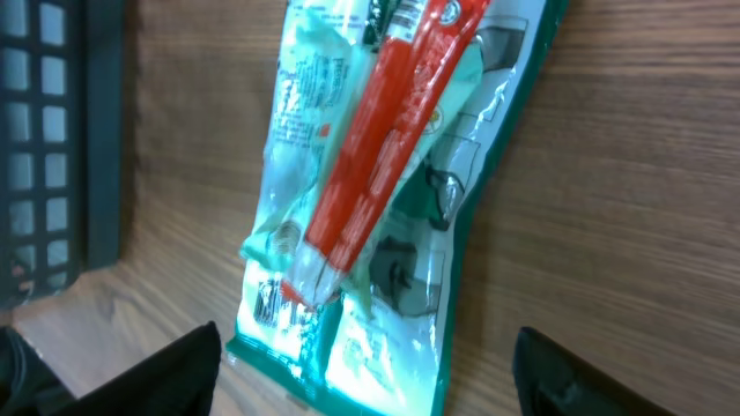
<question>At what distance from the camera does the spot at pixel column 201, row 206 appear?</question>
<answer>0.281m.</answer>
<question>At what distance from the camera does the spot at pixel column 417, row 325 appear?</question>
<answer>0.169m.</answer>
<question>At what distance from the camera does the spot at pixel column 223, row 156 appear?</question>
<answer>0.262m.</answer>
